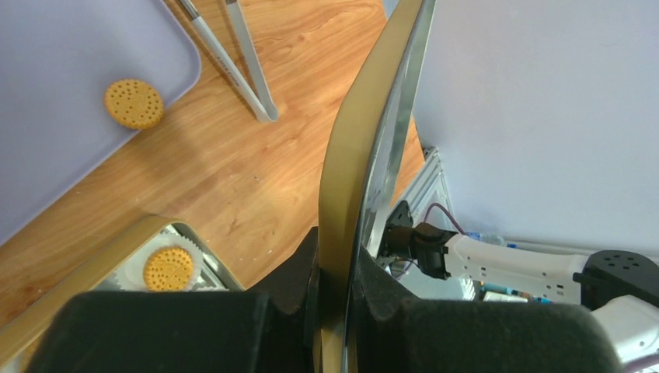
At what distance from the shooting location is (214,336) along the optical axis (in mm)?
30

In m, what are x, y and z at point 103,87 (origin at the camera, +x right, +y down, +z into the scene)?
(-0.212, -0.094, 0.304)

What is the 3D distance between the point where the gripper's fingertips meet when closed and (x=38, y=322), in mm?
259

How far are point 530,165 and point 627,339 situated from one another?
51.0 cm

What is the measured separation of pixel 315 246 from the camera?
0.363 ft

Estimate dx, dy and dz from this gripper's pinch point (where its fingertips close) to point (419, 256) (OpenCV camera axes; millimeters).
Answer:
(151, 101, 451)

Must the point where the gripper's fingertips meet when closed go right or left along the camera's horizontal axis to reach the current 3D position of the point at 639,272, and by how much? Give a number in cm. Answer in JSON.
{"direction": "right", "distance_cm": 35.3}

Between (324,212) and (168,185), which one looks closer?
(324,212)

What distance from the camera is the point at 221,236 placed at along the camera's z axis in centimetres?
40.6

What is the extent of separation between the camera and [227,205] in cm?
41.1

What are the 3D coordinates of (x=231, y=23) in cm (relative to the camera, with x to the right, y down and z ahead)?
(-12.7, -20.3, 40.7)

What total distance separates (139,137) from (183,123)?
0.048 meters

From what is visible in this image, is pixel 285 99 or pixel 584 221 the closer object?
pixel 285 99

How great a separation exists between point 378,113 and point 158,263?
0.324 metres

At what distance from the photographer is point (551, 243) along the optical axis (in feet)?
2.812

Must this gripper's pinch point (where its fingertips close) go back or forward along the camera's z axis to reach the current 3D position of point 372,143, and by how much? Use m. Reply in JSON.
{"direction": "back", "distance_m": 0.062}

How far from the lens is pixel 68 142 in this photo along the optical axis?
285mm

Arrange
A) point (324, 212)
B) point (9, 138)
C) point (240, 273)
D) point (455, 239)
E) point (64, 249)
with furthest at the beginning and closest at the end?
point (455, 239) > point (240, 273) > point (64, 249) > point (9, 138) > point (324, 212)

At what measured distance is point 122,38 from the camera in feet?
1.028

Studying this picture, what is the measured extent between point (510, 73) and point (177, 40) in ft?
2.029

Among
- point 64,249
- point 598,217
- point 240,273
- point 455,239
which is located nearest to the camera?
point 64,249

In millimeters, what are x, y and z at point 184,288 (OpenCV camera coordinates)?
(-163, 107, 360)

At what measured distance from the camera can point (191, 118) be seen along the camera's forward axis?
37.3cm

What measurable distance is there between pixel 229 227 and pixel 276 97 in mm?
187

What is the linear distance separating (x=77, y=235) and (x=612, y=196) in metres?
0.924

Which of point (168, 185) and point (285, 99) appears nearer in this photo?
point (168, 185)

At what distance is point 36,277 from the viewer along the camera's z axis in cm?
27.6
